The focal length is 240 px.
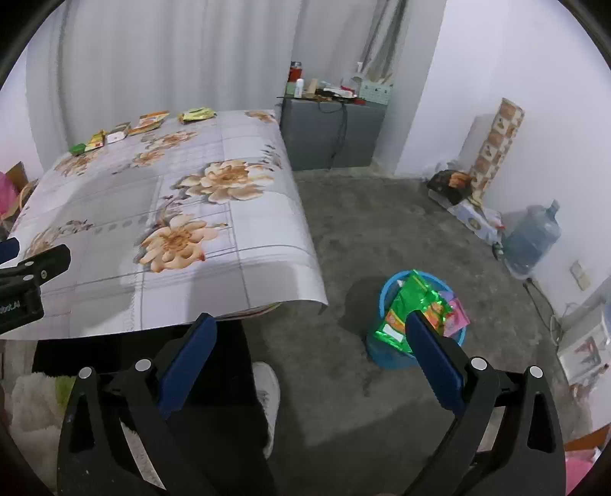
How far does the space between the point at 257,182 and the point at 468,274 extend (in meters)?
1.037

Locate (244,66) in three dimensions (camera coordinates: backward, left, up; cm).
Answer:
(-78.7, 30.8, 84.6)

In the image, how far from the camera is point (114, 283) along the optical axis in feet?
0.450

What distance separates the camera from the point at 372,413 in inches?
19.49

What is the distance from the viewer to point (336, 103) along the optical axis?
962 mm

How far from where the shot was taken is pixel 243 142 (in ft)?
0.998

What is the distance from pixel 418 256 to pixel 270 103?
3.275ft

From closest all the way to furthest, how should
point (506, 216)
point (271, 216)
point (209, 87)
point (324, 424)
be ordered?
1. point (271, 216)
2. point (324, 424)
3. point (209, 87)
4. point (506, 216)

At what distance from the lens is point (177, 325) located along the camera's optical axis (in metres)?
0.133

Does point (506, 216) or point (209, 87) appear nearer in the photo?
point (209, 87)

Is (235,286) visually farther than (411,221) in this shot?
No

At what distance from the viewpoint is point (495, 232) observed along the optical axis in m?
1.050

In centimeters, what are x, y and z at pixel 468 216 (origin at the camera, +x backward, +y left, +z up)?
(-113.4, -90.3, 21.1)

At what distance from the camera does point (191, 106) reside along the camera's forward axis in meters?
0.865

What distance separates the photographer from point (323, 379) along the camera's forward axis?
21.38 inches

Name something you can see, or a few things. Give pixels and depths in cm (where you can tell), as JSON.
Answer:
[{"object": "blue bin", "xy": [386, 353], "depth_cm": 53.7}, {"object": "water jug", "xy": [533, 237]}, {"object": "grey cabinet", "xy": [332, 134], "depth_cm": 109.4}, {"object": "yellow-green packet", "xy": [197, 113], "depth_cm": 38.3}]

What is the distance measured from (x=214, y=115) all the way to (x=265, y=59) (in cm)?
72.3

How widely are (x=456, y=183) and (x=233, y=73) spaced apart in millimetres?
1271
